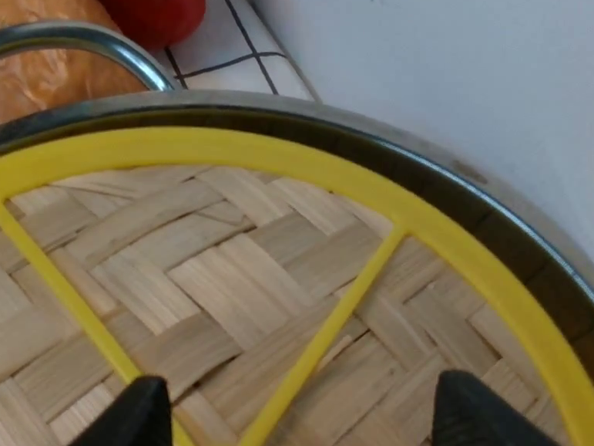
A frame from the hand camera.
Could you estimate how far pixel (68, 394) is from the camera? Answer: 15.8 cm
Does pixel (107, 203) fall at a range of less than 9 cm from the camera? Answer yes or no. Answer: no
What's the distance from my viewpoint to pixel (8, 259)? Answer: 17.9 cm
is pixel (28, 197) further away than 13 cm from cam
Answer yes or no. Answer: yes
